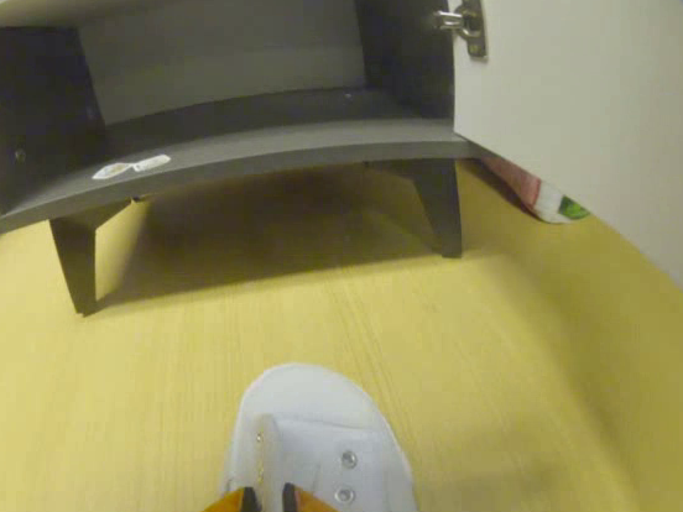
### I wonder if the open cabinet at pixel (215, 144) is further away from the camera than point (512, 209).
no

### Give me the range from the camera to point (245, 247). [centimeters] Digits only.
38.1

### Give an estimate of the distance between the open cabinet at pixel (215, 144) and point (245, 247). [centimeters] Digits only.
13.2

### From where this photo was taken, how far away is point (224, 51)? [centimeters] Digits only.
44.5

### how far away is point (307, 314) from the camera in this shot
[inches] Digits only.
11.7

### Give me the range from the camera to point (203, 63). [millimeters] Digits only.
448

